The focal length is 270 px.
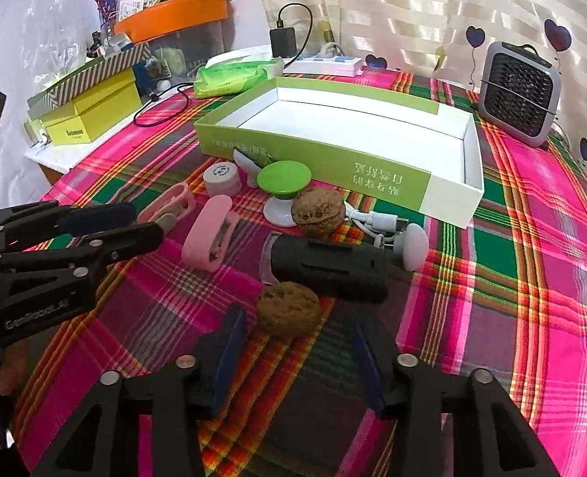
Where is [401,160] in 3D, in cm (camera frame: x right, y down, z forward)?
(9.4, -6.8, 21.1)

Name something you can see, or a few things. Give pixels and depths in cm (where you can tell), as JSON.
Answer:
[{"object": "pink clip", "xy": [170, 207], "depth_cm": 17.3}, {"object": "grey mini heater", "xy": [518, 92]}, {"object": "round white jar", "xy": [221, 179], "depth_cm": 18.3}, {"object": "white cable", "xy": [376, 222]}, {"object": "green-topped stand", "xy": [282, 189], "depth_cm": 15.1}, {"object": "black cylinder", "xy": [329, 266], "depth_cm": 12.5}]

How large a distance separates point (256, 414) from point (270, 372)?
0.02m

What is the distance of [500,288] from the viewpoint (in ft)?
0.41

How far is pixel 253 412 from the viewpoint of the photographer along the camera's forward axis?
100mm

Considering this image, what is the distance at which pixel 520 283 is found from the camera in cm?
12.5

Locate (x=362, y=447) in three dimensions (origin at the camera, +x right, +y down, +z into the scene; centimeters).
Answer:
(3.0, 9.0, 8.5)

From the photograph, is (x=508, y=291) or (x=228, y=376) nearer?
(x=228, y=376)

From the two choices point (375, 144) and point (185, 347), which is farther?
point (375, 144)

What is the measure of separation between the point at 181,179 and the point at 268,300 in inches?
6.38

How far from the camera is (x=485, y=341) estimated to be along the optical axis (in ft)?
0.35

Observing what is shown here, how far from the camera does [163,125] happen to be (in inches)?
12.75

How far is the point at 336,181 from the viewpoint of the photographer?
7.45 inches

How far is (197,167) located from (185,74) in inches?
16.84

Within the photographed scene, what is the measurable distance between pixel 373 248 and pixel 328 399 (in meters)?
0.08

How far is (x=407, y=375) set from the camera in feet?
0.22

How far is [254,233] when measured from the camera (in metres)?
0.17

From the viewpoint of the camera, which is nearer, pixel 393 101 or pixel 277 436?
pixel 277 436
